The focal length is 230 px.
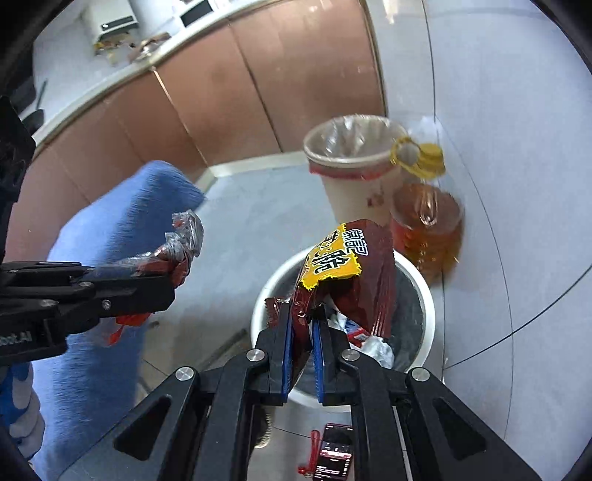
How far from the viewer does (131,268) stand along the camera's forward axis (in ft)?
0.29

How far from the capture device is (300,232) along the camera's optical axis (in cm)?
76.3

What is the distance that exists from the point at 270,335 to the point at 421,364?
221 millimetres

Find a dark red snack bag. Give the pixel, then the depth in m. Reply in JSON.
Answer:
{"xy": [352, 274], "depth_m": 0.097}

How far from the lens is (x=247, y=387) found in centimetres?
6.3

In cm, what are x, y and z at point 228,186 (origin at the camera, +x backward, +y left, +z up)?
(-108.4, 36.4, 33.3)

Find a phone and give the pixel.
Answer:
(335,455)

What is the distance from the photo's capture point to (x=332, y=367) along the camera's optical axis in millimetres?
74

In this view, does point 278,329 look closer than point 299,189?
Yes

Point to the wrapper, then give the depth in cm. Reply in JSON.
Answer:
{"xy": [185, 237], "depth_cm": 11.8}

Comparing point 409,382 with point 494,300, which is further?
point 494,300

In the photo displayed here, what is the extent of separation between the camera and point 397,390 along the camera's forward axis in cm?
6.0

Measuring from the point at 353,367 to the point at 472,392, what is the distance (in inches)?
13.19

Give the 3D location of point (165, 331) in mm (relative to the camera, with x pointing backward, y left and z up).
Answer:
(-670, 479, -280)

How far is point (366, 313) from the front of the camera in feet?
0.33

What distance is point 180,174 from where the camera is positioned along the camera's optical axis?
28.8 centimetres

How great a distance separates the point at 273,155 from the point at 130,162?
641 millimetres

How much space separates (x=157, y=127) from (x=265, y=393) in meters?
1.11

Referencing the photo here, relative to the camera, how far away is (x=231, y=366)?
2.69 inches

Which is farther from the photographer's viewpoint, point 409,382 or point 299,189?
point 299,189
